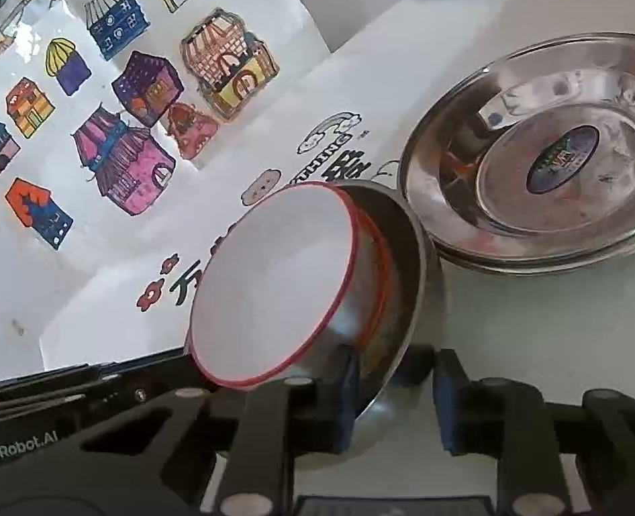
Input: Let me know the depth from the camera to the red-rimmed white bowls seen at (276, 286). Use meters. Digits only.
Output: 0.169
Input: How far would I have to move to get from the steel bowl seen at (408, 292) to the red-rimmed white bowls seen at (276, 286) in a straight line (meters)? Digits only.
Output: 0.046
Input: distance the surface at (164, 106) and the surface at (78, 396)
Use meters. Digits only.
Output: 0.372
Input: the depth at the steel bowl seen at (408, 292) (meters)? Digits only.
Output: 0.151
